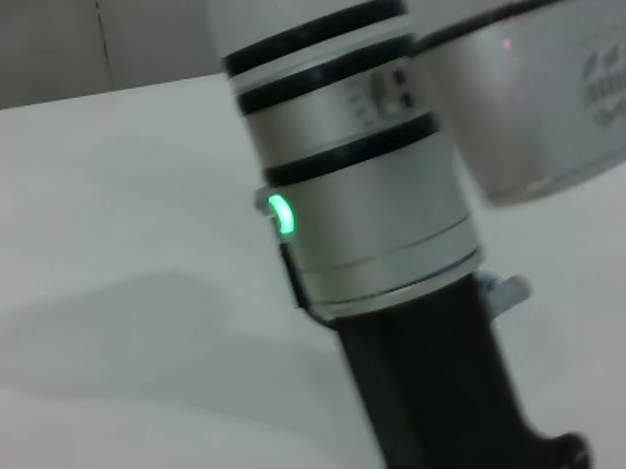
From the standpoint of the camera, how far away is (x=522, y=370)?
48.1 cm

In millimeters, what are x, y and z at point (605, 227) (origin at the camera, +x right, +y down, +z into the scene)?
(181, -4, 591)

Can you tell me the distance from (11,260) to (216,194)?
0.469 feet

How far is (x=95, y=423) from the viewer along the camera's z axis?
45.7cm

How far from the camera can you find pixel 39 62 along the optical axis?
5.748 ft

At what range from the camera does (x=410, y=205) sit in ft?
0.894

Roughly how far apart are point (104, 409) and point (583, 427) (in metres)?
0.232

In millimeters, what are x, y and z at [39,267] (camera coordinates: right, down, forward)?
(-167, 20, 573)

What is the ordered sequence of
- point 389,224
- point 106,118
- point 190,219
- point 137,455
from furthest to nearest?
point 106,118, point 190,219, point 137,455, point 389,224

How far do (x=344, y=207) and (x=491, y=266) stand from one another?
30.7 cm

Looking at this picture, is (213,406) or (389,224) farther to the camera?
(213,406)

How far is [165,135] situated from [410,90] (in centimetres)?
47.5

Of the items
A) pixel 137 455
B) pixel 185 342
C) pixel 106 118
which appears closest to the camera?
pixel 137 455

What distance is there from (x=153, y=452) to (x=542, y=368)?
0.201 m

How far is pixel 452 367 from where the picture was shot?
27.9 centimetres

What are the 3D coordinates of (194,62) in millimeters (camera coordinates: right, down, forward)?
(-211, -306, 1698)

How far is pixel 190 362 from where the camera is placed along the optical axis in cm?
49.4

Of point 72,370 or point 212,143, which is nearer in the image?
point 72,370

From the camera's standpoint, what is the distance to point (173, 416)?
459 millimetres

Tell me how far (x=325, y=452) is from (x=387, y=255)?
190 mm

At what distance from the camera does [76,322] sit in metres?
0.526

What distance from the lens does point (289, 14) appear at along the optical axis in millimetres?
264
